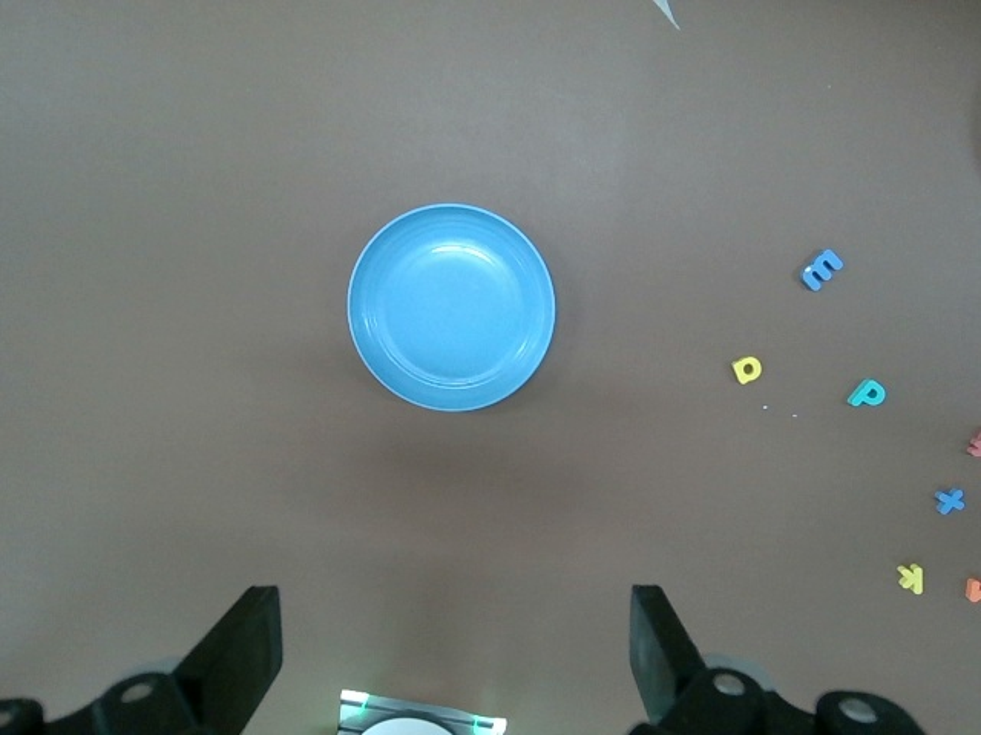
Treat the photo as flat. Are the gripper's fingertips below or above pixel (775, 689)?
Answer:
above
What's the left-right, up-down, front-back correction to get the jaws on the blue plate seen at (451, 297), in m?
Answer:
left by 0.033, then up by 0.100, then forward by 0.423
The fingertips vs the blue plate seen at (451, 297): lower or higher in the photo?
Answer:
lower
